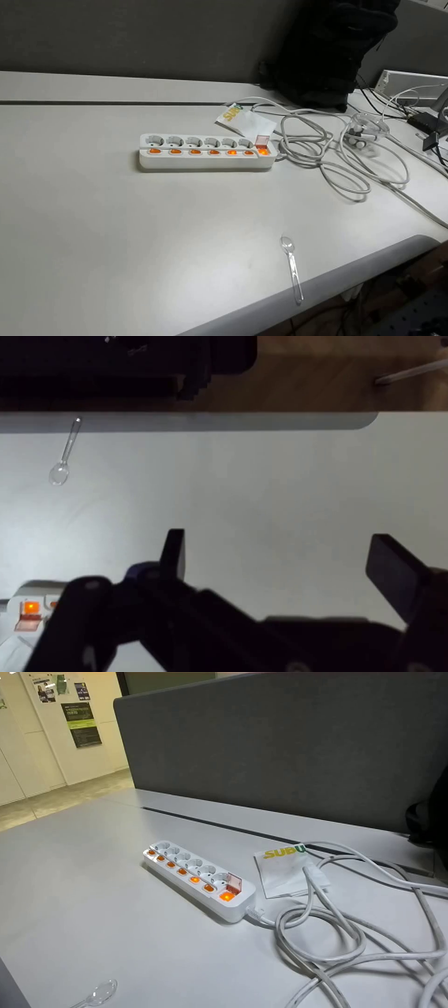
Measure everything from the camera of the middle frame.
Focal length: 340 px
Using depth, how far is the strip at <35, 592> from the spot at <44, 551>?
Best guess: 6.9 centimeters.
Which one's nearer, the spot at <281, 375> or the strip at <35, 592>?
It's the strip at <35, 592>.
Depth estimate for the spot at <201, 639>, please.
Roughly 8.7 centimeters from the viewpoint.
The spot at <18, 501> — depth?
Approximately 55.1 centimeters.
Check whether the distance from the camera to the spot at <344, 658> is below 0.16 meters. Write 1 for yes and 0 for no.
1
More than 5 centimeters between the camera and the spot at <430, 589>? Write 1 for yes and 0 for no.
1
